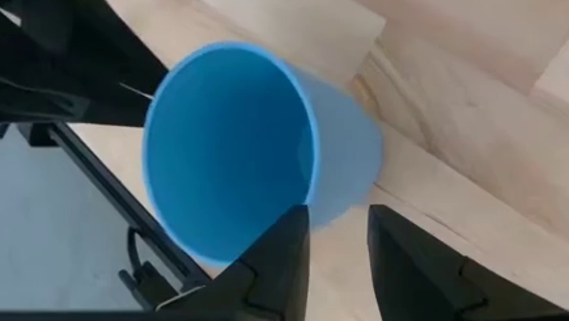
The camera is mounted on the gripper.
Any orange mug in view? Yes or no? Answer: No
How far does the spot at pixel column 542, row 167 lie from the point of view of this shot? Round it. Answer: 18 centimeters
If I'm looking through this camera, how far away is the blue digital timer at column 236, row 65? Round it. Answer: Not visible
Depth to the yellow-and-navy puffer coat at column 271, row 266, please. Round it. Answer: Can't see any yellow-and-navy puffer coat
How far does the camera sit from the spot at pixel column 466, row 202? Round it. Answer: 20 centimeters
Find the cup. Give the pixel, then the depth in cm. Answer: column 242, row 159, 20 centimeters
